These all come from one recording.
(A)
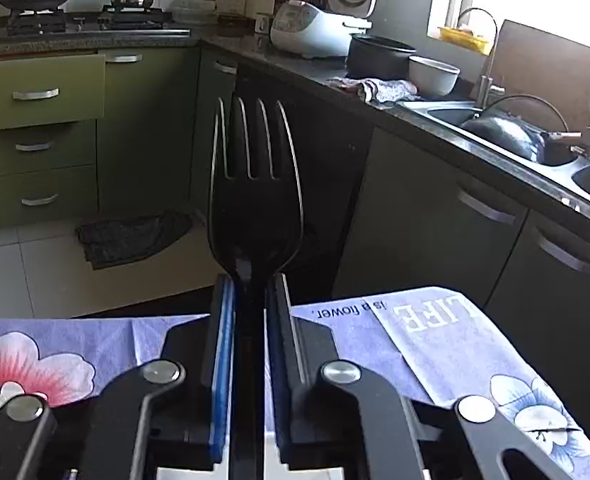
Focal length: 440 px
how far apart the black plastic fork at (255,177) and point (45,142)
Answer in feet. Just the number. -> 4.9
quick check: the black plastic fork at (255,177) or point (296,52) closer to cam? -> black plastic fork at (255,177)
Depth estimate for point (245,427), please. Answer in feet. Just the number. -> 0.3
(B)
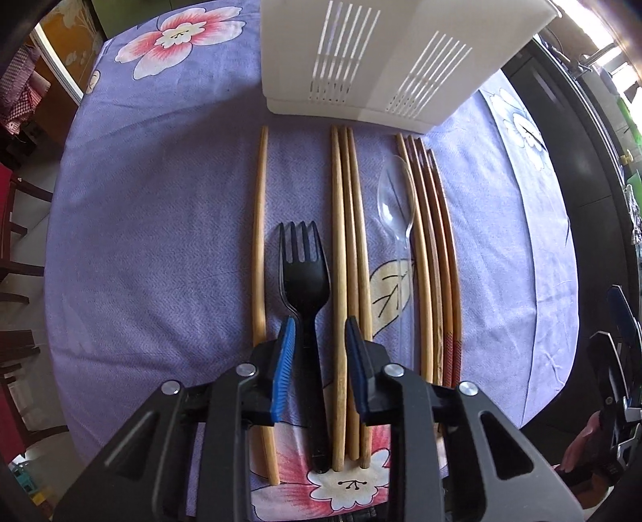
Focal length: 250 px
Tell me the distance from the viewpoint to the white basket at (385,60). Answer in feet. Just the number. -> 0.3
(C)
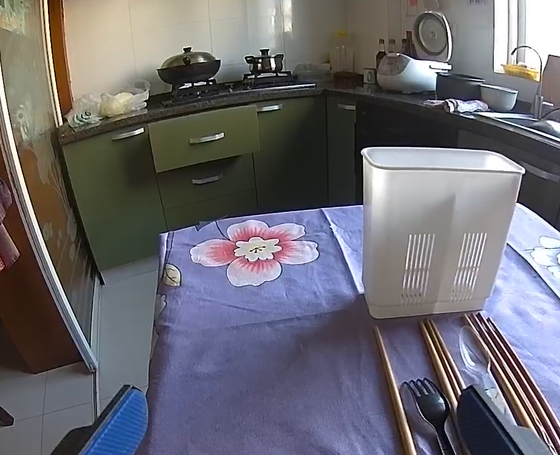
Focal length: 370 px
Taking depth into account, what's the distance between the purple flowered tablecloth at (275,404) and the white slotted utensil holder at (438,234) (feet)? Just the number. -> 0.7
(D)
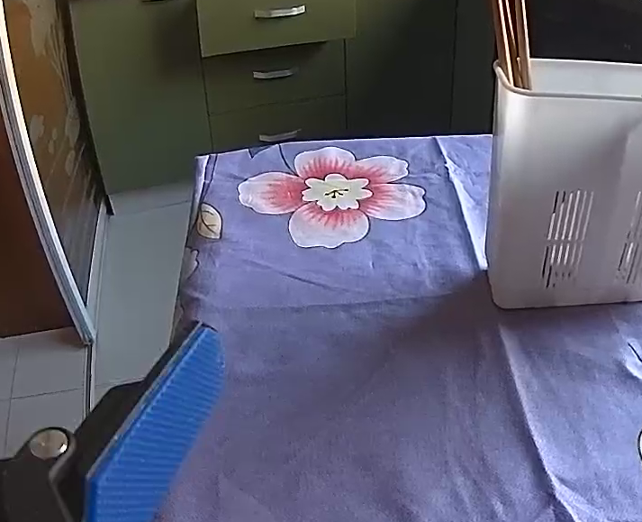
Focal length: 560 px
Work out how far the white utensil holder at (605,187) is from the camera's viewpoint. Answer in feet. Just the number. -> 1.0
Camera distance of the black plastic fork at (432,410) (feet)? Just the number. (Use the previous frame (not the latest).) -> 0.8
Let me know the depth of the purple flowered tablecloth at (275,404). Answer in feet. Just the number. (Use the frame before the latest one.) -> 0.9
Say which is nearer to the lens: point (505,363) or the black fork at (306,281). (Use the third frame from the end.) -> black fork at (306,281)
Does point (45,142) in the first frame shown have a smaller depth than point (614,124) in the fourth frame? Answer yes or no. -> no
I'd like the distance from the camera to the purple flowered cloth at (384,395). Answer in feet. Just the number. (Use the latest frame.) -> 1.0
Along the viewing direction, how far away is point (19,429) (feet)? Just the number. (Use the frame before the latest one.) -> 3.2
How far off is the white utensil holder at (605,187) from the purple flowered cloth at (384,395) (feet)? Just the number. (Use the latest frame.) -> 0.6
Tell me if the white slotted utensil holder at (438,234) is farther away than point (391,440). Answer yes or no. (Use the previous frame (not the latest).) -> yes
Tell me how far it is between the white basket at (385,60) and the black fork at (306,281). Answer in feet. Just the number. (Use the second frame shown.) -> 0.4
